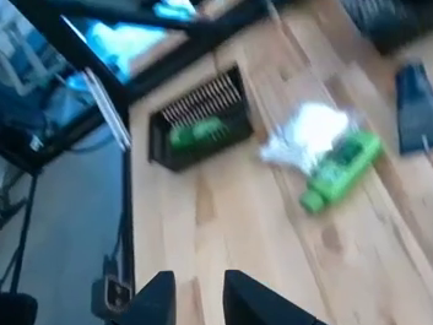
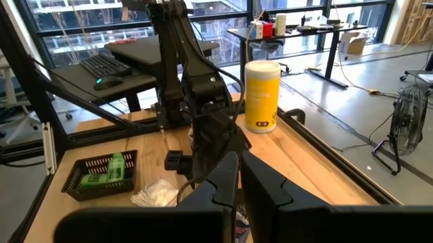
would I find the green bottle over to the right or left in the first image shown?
Right.
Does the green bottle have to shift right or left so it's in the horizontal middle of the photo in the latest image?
Right.
